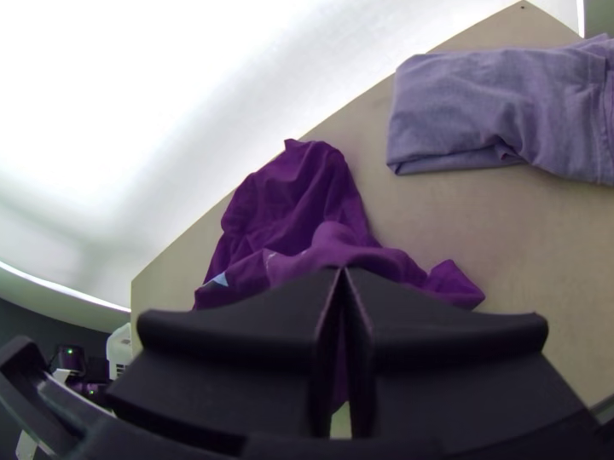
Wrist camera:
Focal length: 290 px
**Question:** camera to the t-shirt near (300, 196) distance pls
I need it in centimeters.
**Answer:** Roughly 38.2 centimeters.

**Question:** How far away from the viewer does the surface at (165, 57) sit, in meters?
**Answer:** Roughly 0.346 meters.

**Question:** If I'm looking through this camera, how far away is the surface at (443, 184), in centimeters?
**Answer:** Roughly 29.2 centimeters.

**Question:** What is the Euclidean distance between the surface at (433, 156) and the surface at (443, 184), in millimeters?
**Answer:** Roughly 34 millimeters.

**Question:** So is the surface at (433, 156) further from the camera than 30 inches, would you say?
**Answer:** Nope.

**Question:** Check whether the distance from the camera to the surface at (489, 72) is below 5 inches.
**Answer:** Nope.

